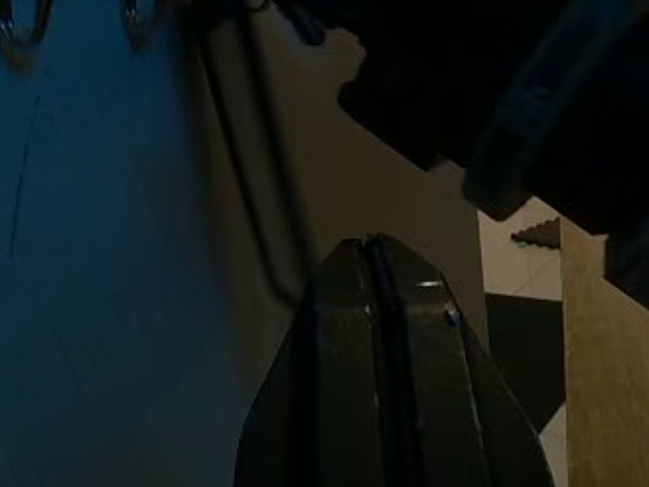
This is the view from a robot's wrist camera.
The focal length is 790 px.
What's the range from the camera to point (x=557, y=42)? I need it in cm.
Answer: ~14.0 cm
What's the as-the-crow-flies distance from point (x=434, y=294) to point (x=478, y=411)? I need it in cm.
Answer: ~1.7 cm
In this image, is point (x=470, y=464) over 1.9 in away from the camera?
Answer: yep
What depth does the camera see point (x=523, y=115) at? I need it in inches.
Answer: ~6.0 in
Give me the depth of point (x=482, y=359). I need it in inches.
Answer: ~3.4 in
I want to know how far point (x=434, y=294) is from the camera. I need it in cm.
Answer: ~9.3 cm
